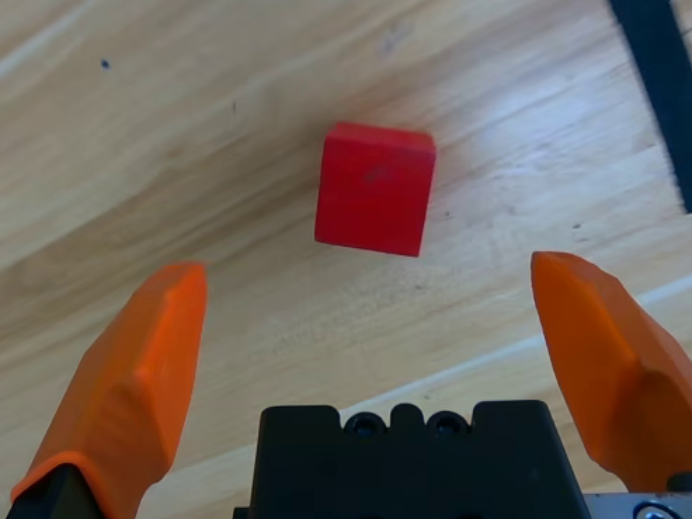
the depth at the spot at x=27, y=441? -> The depth is 308 millimetres.
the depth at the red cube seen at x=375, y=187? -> The depth is 196 millimetres.
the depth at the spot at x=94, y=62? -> The depth is 231 millimetres.
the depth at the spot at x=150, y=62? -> The depth is 229 millimetres.
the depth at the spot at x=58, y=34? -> The depth is 229 millimetres.
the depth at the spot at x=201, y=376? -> The depth is 281 millimetres.
